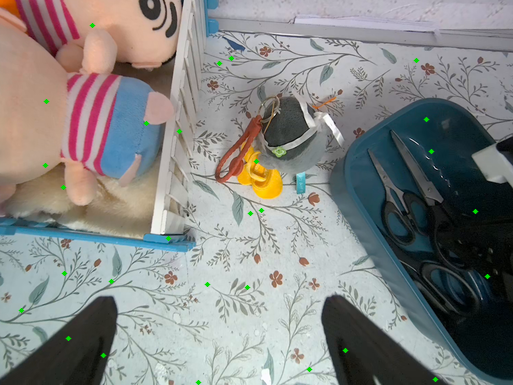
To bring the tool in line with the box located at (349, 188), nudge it right.
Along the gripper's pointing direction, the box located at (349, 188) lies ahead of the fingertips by 139 millimeters.
